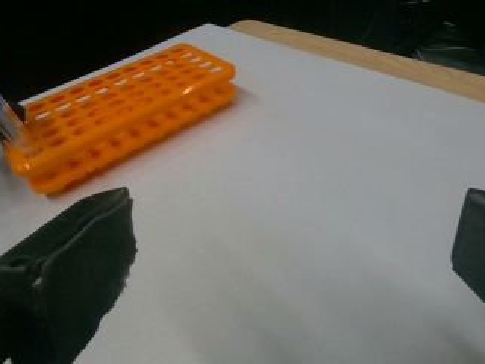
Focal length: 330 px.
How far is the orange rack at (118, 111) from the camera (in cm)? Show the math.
Actual span ≈ 23.8 cm
Edge pixels: (10, 163), (227, 62)
Span in the image = √((227 − 10)² + (163 − 62)²) = 239 px
Distance from the camera = focal length × actual span ÷ span in the image = 330 × 23.8 ÷ 239 = 32.9 cm
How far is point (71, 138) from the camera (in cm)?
30.5
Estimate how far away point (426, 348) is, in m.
0.188
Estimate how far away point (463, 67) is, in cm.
161.8
